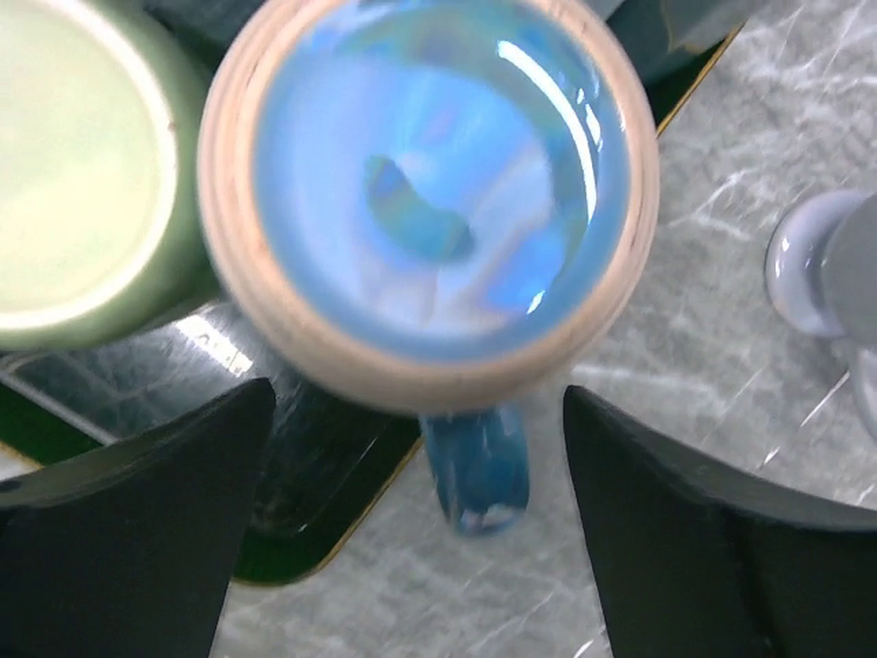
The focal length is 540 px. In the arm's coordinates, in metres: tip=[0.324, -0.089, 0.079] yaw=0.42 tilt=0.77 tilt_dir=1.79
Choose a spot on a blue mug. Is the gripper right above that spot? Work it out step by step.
Blue mug: pixel (428, 172)
Where the gripper would land: (415, 396)
Gap right in the image ≈ -0.005 m, after correcting for the viewing angle (in raw pixels, the point is right of the landing spot)
Gap up in the image ≈ 0.052 m
Image right, in the arm's axes = (cos(yaw), sin(yaw)) = (cos(0.42), sin(0.42)) = (0.913, 0.408)
Image up, in the arm's axes = (-sin(yaw), cos(yaw)) = (-0.408, 0.913)
Move = gap right × image right + gap up × image up = -0.005 × (0.913, 0.408) + 0.052 × (-0.408, 0.913) = (-0.026, 0.045) m
New position = tip + move = (0.324, -0.089) + (-0.026, 0.045) = (0.298, -0.044) m
Distance to move = √((-0.026)² + 0.045²) = 0.052 m
Lined up (within 0.02 m)? 0.052 ≥ 0.02, so no
